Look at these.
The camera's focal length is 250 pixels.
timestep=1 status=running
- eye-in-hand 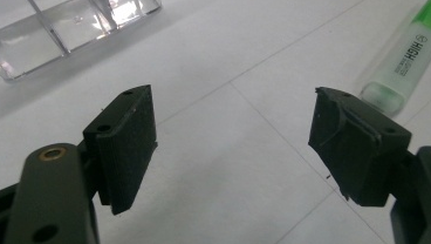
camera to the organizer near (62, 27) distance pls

19.6 cm.

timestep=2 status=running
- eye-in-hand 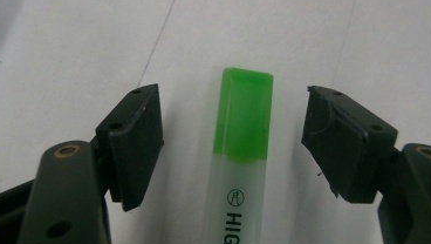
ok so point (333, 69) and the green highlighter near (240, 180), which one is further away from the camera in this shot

Point (333, 69).

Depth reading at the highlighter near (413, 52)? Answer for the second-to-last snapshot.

17.2 cm.

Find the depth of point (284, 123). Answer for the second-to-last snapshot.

16.2 cm.

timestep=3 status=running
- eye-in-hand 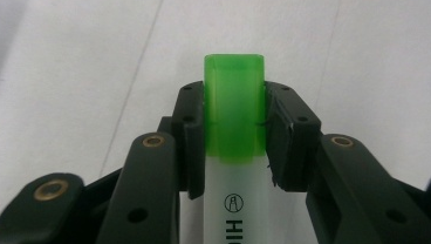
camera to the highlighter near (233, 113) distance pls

10.2 cm.

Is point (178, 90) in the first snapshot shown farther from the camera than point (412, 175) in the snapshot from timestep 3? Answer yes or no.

Yes.

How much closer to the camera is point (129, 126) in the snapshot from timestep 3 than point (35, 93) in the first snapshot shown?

4.4 cm.

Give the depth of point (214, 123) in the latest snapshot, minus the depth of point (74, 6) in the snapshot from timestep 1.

-10.8 cm.

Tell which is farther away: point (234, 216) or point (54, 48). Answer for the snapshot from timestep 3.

Point (54, 48).

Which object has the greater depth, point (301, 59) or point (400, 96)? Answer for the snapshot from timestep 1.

Point (301, 59).

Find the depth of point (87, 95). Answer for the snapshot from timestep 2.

11.8 cm.

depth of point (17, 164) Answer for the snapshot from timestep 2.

11.2 cm.

